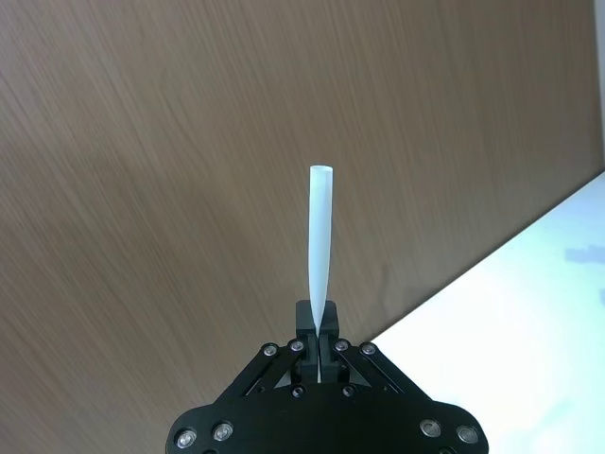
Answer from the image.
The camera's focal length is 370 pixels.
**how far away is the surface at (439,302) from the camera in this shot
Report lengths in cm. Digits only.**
50.9

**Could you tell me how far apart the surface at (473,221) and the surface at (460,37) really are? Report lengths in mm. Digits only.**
252

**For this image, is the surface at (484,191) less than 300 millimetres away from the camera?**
No.

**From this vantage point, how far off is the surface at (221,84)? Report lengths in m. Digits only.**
0.353

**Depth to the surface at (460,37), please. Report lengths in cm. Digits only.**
47.1

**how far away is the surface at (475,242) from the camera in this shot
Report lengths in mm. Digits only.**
562

